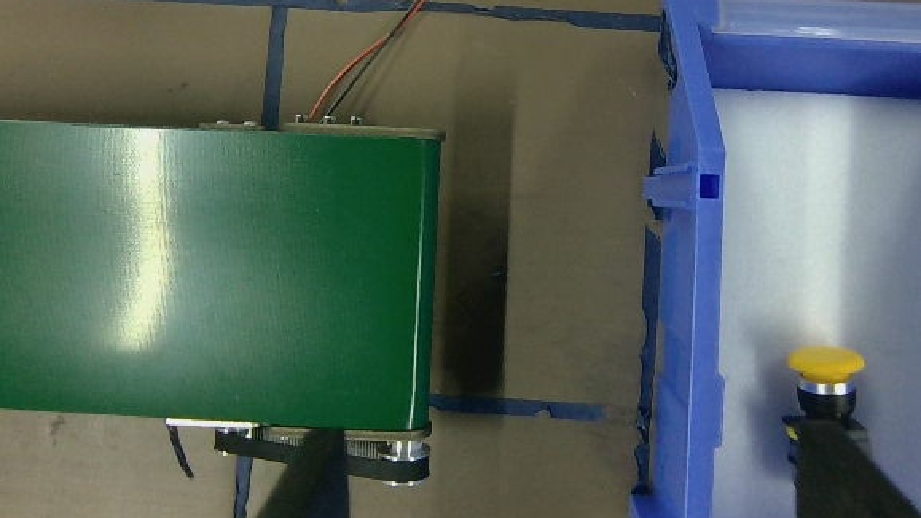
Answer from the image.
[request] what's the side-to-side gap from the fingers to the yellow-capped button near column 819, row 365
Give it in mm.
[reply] right 151
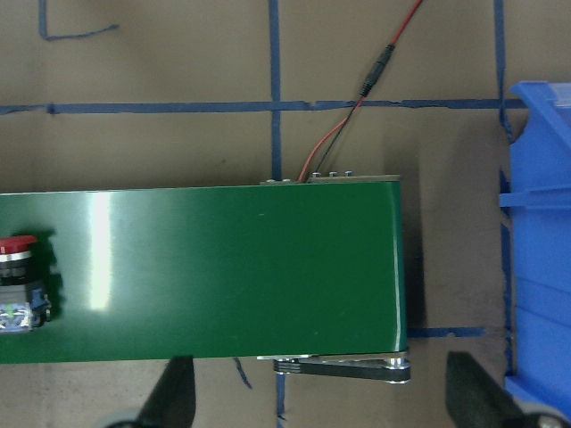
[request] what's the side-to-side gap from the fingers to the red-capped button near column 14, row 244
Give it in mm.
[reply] left 240
